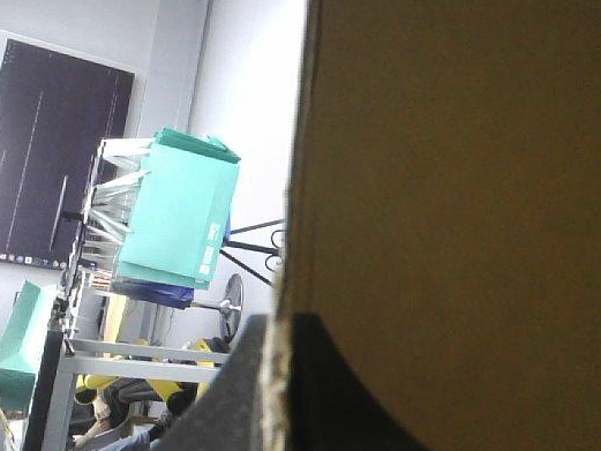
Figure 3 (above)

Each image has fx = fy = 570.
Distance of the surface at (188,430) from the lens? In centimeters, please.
7.5 centimetres.
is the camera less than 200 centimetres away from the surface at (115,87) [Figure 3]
No.
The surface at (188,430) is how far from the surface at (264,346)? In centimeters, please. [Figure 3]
2.6 centimetres.
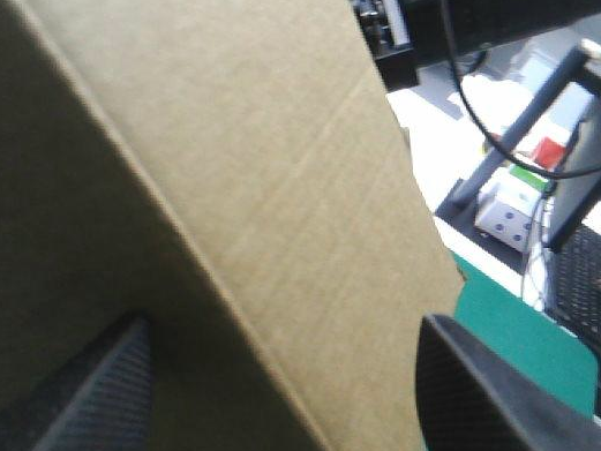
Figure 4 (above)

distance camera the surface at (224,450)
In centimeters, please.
13.4 centimetres.
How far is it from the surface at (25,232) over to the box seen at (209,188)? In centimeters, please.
3.8 centimetres.
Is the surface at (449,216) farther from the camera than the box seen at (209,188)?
Yes.
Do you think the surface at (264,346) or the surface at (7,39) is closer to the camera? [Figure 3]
The surface at (264,346).
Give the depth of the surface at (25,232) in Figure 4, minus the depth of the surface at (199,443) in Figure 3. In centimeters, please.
4.2 centimetres.
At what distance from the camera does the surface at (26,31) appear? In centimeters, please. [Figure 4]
9.3 centimetres.
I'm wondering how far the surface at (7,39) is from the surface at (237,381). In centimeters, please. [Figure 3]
476.6 centimetres.
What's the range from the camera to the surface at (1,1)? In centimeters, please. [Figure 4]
9.1 centimetres.
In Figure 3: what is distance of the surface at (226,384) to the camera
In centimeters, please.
8.8 centimetres.
